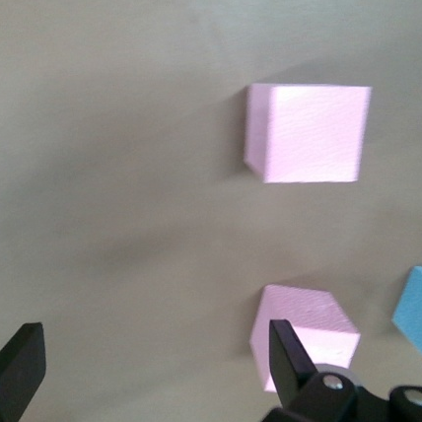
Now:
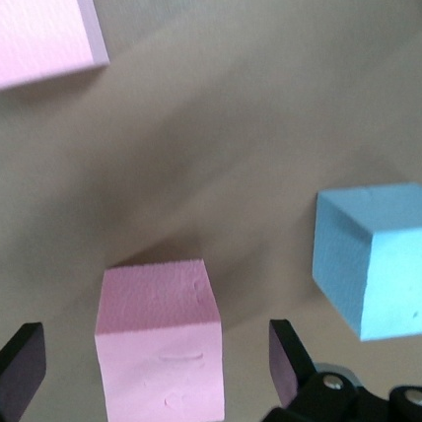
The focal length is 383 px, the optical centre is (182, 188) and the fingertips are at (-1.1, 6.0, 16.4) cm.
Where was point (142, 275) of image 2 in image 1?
[294, 294]
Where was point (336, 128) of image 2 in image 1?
out of view
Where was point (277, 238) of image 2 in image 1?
[377, 289]
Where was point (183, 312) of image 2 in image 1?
[328, 323]
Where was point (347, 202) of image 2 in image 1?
out of view
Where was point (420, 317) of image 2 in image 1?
out of view
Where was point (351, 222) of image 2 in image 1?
out of view
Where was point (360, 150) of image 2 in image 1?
out of view
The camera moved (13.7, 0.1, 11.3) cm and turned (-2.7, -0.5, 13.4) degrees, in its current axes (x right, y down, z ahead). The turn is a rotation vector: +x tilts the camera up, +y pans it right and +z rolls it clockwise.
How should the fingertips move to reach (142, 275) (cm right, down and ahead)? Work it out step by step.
In image 1: (294, 294)
Lens distortion: small
Corrected for the turn = (294, 294) rotated by (2.7, 0.5, -13.4) degrees = (316, 246)
Disparity in x = 316 − 142 = 174 px
Pixels from centre = 316 − 182 = 134 px
Depth = (focal length × move right − pixels from centre × move ahead) / disparity = (383 × 13.7 − 134 × 11.3) / 174 = (5247.1 − 1514.2) / 174 = 3732.9 / 174 = 21.5 cm
Right of the camera = (x − centre x) × depth / focal length = (142 − 182) × 21.5 / 383 = -2.2 cm
Down from the camera = (y − centre y) × depth / focal length = (275 − 188) × 21.5 / 383 = 4.9 cm
Offset = (right, down, depth) − fingertips = (-2.2, 4.9, 21.5) − (-1.1, 6.0, 16.4) = (-1.1, -1.1, 5.1) cm
Between the fingers? no
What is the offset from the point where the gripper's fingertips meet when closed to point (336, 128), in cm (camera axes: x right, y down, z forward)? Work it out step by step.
In image 1: out of view, so can't triangulate
Depth by eye ≈ 21.2 cm
Right of the camera = (x − centre x) × depth / focal length = (336 − 182) × 21.2 / 383 = 8.5 cm
Down from the camera = (y − centre y) × depth / focal length = (128 − 188) × 21.2 / 383 = -3.3 cm
Offset = (right, down, depth) − fingertips = (8.5, -3.3, 21.2) − (-1.1, 6.0, 16.4) = (9.6, -9.3, 4.8) cm
Between the fingers? no
